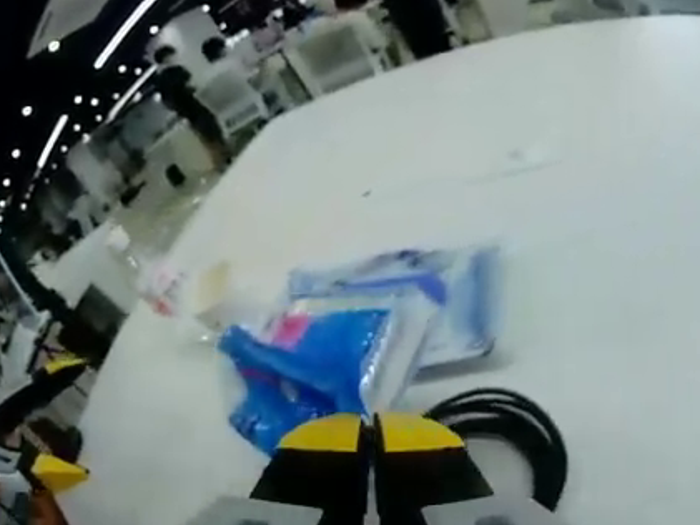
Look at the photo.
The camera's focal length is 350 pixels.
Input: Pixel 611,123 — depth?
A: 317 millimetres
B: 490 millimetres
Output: A: 317 millimetres
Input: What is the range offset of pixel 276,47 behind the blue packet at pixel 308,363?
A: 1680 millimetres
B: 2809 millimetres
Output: B: 2809 millimetres
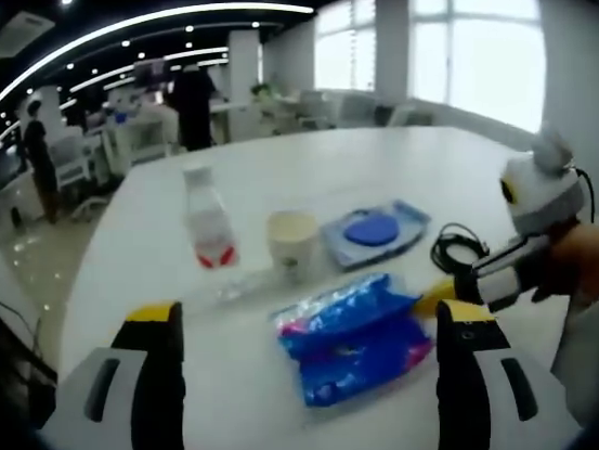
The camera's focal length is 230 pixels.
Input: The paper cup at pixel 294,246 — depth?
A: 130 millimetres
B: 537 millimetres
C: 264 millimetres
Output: C: 264 millimetres
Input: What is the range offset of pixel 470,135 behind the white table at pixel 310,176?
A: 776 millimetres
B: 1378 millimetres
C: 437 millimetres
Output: A: 776 millimetres
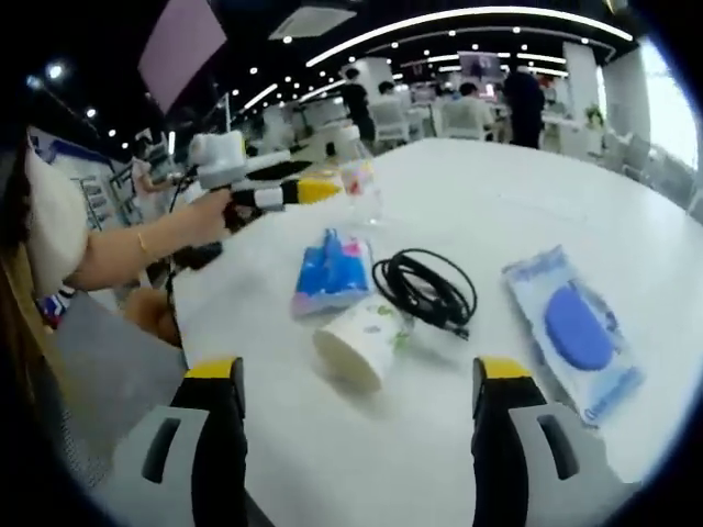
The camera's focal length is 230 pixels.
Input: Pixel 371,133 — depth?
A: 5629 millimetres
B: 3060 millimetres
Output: B: 3060 millimetres
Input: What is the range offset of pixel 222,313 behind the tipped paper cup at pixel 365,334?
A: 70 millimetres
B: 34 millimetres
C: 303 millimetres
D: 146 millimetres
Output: D: 146 millimetres
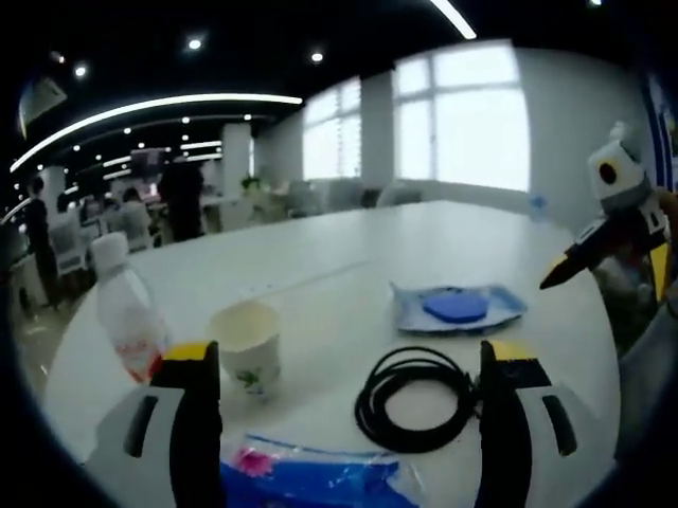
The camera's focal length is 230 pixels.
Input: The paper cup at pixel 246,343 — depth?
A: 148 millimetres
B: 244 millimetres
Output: A: 148 millimetres
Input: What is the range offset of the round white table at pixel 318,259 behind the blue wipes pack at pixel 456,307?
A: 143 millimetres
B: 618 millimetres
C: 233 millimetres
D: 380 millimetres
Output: C: 233 millimetres
